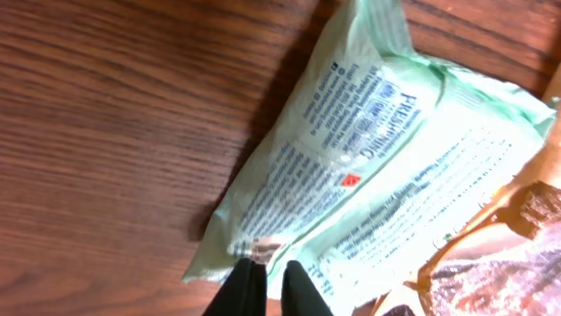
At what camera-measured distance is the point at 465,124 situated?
92mm

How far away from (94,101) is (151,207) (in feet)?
0.15

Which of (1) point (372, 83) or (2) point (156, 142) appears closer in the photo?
(1) point (372, 83)

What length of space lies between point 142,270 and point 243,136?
8.6 cm

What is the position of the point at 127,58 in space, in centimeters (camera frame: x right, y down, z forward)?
(-4.8, -3.1, 10.1)

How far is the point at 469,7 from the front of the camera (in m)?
0.10

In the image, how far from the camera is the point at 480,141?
9.4cm

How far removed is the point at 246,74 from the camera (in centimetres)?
10.6

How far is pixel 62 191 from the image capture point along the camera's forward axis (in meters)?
0.13

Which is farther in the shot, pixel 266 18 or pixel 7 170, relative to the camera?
pixel 7 170

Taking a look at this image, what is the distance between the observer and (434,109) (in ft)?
0.29

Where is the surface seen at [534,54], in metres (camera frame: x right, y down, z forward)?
(0.082, -0.033, 0.109)

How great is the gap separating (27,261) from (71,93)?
9.1 cm

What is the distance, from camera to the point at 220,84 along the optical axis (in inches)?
4.23

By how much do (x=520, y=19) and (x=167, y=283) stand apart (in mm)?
173

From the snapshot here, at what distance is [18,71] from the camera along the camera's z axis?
101mm

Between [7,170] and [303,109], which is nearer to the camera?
[303,109]

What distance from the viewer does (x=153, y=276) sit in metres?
0.15

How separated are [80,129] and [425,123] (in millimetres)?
111

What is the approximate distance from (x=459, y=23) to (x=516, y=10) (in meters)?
0.02

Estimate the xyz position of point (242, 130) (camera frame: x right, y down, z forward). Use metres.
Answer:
(-0.013, -0.010, 0.117)
